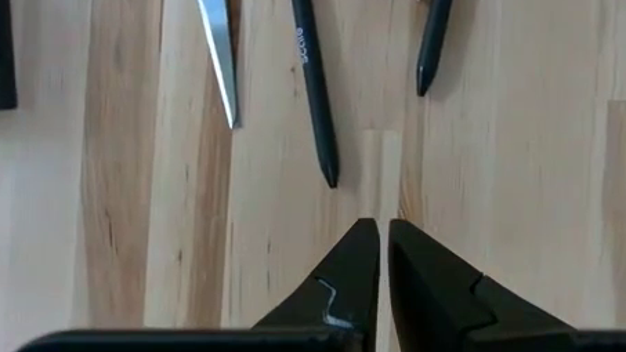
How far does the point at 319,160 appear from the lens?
224 mm

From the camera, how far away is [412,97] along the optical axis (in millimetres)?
219

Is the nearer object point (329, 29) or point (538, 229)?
point (538, 229)

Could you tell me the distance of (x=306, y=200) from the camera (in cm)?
23.2

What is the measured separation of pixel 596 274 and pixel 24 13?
1.114ft

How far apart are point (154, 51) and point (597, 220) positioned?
0.244 meters

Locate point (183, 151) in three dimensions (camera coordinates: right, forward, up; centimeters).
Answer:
(-6.9, 24.7, 1.4)

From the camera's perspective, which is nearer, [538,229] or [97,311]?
[538,229]

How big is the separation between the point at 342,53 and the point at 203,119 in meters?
0.082

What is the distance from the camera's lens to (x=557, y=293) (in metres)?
0.204

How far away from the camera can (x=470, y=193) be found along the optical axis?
0.213 metres

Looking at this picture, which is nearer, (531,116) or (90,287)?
(531,116)

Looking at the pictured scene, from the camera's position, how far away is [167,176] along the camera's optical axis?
0.818ft

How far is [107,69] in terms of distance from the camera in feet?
0.846

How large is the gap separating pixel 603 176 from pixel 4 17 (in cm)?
33.5

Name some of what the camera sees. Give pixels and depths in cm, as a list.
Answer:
- long black pen (306, 43): 22.4 cm

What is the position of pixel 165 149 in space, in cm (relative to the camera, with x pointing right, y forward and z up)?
(-8.0, 25.0, 1.4)

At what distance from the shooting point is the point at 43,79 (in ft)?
0.877
